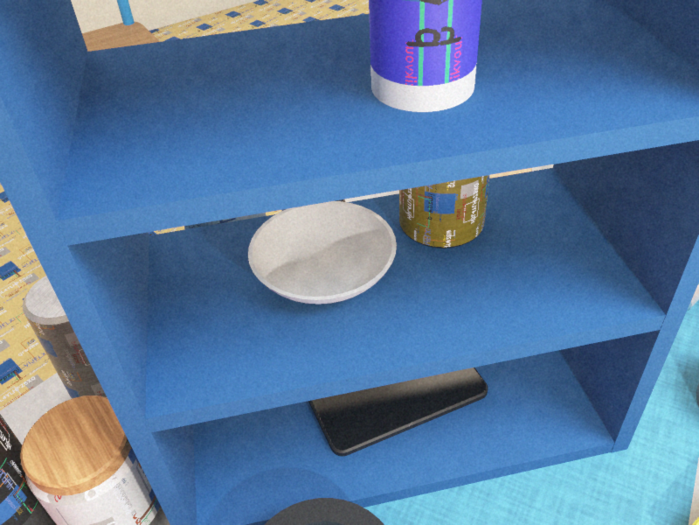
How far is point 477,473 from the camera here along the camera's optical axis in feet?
1.765

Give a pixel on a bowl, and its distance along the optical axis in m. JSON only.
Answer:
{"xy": [322, 252], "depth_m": 0.502}

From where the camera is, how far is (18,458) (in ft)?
1.599

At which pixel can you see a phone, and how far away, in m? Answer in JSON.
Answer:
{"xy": [393, 408], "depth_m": 0.577}

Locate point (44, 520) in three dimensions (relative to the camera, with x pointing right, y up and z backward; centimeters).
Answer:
(-23.8, -20.1, -52.3)

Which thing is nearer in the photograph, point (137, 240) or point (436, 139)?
point (436, 139)

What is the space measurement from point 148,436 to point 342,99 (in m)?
0.237

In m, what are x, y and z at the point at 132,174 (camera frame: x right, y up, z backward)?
(-0.105, 0.043, -0.324)

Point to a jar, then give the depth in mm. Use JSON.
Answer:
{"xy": [86, 466], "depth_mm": 466}

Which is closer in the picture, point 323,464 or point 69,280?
point 69,280

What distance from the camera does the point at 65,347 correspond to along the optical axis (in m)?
0.561

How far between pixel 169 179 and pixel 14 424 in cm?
41.4

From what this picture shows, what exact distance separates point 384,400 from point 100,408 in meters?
0.233

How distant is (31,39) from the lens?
312mm

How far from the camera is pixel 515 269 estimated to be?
0.485 meters

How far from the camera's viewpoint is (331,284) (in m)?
0.477

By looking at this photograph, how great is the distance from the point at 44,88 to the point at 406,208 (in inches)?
10.26

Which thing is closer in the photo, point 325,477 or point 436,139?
point 436,139

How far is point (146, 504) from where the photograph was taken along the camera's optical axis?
518mm

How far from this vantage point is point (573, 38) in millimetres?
408
